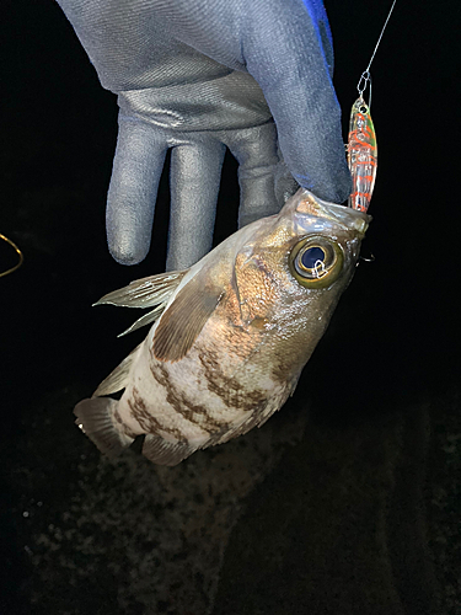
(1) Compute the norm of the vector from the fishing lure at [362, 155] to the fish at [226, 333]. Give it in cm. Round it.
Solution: 9
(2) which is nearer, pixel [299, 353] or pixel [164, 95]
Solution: pixel [299, 353]
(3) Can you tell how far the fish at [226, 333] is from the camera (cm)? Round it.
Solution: 19
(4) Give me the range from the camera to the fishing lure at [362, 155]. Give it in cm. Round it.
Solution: 19
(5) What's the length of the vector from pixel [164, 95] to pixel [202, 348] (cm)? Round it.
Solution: 13
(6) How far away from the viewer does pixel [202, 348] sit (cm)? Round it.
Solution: 20
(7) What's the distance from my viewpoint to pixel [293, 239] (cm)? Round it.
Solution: 18
